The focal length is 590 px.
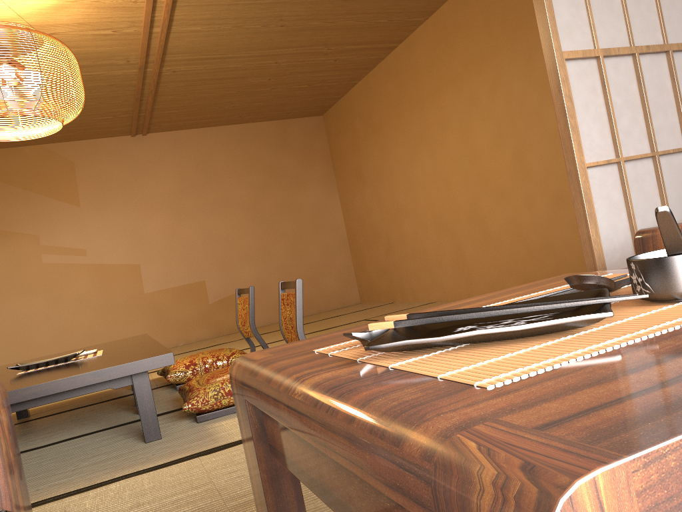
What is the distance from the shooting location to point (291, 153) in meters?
7.52

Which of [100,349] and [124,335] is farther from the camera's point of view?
[124,335]

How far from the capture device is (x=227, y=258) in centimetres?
714

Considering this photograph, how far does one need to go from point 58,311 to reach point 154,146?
2149mm

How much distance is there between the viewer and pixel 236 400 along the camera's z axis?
2.19 ft

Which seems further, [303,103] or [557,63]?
[303,103]

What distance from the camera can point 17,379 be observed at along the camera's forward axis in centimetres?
267

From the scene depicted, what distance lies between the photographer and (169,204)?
6.93 m

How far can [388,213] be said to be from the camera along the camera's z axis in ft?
21.4

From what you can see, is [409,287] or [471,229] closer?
[471,229]

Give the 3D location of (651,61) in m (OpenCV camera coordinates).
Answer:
(1.70, -1.13, 3.23)

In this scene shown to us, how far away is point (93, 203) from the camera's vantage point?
663cm

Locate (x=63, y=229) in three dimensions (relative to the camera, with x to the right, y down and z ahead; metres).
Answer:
(-3.06, -0.43, 6.50)

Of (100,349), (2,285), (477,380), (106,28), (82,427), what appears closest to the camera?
(477,380)

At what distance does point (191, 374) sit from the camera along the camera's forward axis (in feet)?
12.0

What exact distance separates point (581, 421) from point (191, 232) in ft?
23.1

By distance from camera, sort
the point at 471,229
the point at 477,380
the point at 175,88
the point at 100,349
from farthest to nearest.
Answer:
the point at 175,88
the point at 471,229
the point at 100,349
the point at 477,380

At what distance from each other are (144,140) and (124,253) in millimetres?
1337

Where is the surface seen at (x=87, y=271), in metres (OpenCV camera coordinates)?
(-2.82, 0.04, 6.57)

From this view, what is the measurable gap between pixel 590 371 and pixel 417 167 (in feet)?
18.3

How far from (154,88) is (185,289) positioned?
2.44m

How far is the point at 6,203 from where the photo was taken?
632cm

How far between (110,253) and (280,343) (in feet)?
8.92
